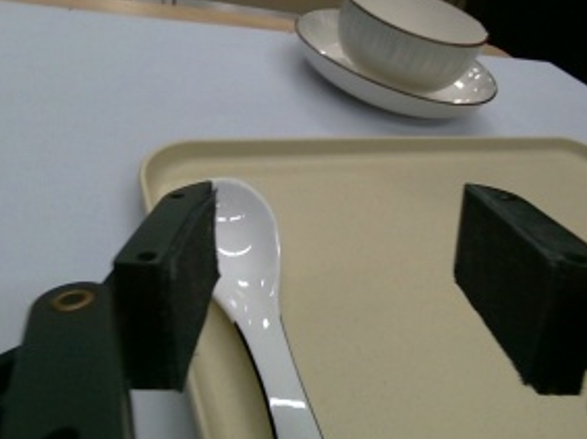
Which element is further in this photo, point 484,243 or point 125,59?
point 125,59

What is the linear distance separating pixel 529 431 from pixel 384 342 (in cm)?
6.4

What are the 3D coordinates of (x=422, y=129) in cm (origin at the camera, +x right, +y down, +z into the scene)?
(10.2, -7.2, 35.6)

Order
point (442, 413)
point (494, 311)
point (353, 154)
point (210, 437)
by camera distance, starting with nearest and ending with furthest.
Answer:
point (494, 311) < point (210, 437) < point (442, 413) < point (353, 154)

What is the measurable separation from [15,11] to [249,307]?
313mm

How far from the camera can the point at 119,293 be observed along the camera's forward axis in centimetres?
7.3

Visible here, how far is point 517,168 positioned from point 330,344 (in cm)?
23.7

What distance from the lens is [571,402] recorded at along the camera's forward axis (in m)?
0.192

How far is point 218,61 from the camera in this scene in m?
0.357

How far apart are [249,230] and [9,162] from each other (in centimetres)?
12.6

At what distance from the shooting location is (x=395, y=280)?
21.7 cm

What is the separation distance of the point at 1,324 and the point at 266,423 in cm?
9.9

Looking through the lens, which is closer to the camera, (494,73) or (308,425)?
(308,425)

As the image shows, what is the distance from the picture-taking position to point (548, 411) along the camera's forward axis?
0.185 meters

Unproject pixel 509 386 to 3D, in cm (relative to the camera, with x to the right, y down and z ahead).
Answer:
(9.1, 7.0, 19.0)

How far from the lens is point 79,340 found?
6.1 centimetres

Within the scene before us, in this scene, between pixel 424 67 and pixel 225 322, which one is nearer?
pixel 225 322

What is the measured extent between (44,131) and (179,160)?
0.248 feet

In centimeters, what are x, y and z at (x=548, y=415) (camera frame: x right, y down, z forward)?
(10.4, 8.0, 18.4)

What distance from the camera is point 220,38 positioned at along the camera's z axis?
1.283 ft

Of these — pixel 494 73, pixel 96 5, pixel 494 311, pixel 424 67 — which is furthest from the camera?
pixel 494 73

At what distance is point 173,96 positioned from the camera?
0.297 metres

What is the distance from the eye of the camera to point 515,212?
90 millimetres
